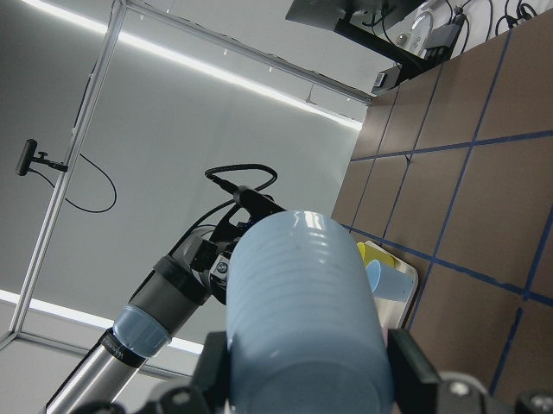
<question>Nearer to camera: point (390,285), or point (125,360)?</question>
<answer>The closer one is point (125,360).</answer>
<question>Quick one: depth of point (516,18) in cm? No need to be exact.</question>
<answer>Looks like 88 cm.</answer>
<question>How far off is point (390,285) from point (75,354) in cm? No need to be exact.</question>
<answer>Somewhere around 120 cm.</answer>
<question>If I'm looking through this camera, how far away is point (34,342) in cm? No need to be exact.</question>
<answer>Estimated at 141 cm.</answer>
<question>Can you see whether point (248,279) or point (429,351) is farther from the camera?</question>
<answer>Point (429,351) lies farther out.</answer>
